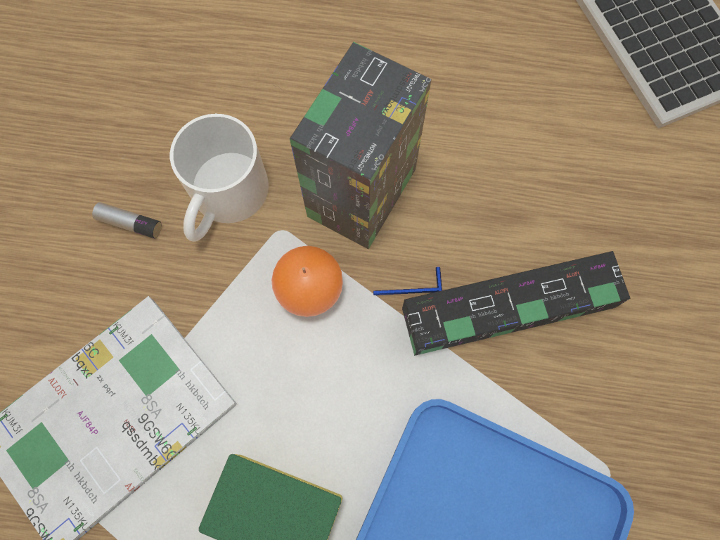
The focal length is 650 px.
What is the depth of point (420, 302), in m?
0.587
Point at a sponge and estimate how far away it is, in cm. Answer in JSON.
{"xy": [267, 505], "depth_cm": 53.6}
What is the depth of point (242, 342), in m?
0.616
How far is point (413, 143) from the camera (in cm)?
57.9
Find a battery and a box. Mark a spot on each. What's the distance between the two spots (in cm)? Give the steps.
Battery: at (126, 220), depth ≈ 63.4 cm
Box: at (514, 302), depth ≈ 58.6 cm
Gap in the image plane ≈ 37.6 cm
Depth gap = 63.4 − 58.6 = 4.8 cm
Straight-line distance = √(gap in the image plane² + depth gap²) = √(37.6² + 4.8²) = 37.9 cm
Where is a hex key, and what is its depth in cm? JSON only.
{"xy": [414, 290], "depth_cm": 62.6}
